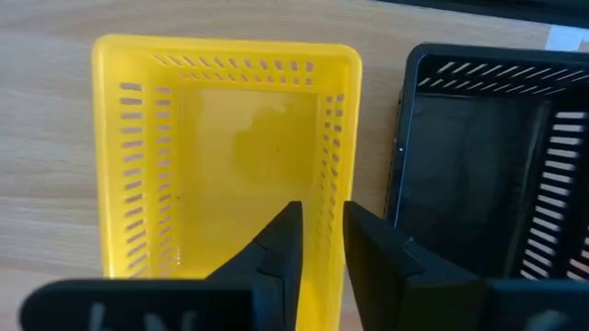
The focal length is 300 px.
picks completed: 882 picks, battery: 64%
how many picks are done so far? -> 882 picks
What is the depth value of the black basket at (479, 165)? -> 184 mm
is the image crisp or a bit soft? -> It's a bit soft, with fine detail slightly blurred.
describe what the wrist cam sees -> A yellow plastic basket and a black one sit side by side on a light wood-look surface, with dark gripper fingers at the bottom edge.
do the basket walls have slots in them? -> Yes, the walls have rows of slots.
